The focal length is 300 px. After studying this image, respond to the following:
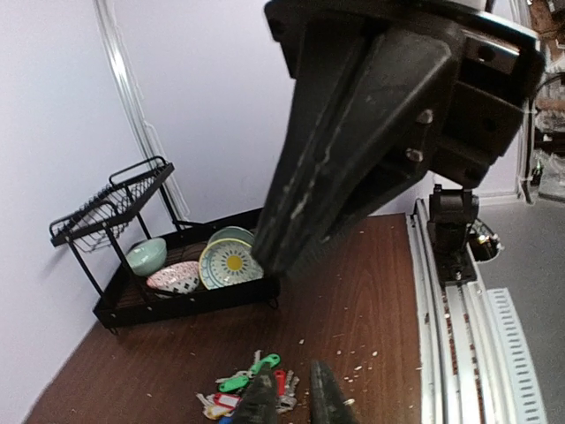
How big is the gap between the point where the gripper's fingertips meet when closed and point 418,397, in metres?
0.318

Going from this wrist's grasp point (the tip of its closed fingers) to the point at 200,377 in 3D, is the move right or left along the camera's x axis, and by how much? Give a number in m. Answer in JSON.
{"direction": "left", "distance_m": 0.145}

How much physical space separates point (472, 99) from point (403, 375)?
369 mm

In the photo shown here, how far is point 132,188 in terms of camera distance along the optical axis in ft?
2.278

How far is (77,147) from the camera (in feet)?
1.943

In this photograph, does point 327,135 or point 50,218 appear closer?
point 327,135

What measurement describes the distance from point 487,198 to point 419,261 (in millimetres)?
293

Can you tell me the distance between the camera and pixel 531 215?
1.719 feet

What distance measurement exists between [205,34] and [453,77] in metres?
0.742

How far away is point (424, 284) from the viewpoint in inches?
18.63

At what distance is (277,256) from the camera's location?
0.253 ft

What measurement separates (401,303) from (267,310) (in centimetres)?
23.6

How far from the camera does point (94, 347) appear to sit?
51.2cm

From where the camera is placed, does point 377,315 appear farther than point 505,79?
Yes

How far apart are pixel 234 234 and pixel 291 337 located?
231mm

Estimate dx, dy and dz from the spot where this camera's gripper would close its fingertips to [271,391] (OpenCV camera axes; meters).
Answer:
(-0.006, -0.005, -0.020)

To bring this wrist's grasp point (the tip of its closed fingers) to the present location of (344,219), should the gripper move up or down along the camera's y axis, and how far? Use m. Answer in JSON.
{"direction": "up", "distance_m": 0.053}

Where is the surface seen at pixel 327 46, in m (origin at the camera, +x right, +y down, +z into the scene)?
(0.011, -0.051, 0.077)

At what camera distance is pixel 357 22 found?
2.90 inches

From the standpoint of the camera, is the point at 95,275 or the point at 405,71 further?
the point at 95,275

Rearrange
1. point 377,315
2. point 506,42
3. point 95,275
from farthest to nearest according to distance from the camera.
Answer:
1. point 95,275
2. point 377,315
3. point 506,42

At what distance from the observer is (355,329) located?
1.420 ft

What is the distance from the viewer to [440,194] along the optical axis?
0.437 m

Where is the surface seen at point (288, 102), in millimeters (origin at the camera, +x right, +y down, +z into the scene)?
(-7, -283, 673)

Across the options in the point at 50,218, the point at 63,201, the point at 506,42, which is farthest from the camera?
the point at 63,201

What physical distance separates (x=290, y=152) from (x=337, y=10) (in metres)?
0.050

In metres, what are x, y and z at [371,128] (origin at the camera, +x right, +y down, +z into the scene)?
(0.019, -0.022, 0.068)
